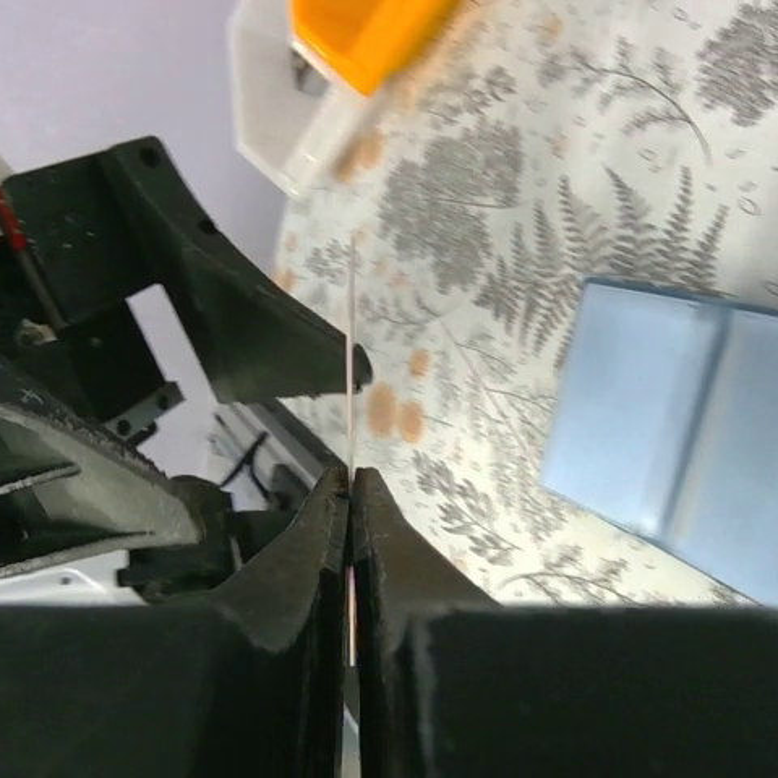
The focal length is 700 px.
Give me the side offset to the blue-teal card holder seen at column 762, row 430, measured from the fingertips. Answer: 14.3 cm right
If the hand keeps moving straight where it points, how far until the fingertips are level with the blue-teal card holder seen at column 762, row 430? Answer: Approximately 6.6 cm
